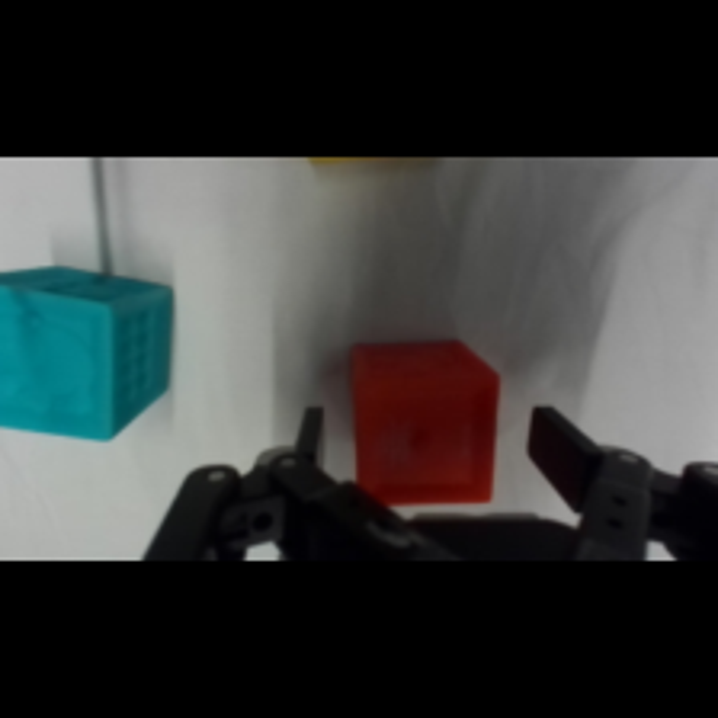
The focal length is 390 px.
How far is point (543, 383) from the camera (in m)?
0.199
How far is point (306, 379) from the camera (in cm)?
19.8
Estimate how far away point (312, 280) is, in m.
0.184
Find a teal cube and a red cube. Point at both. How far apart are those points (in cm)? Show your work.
Teal cube: at (84, 354), depth ≈ 14.3 cm
Red cube: at (424, 415), depth ≈ 14.9 cm
Offset in the image plane ≈ 12.8 cm
Depth offset = 14.9 − 14.3 = 0.6 cm
Straight-line distance = √(offset in the image plane² + depth offset²) = √(12.8² + 0.6²) = 12.8 cm
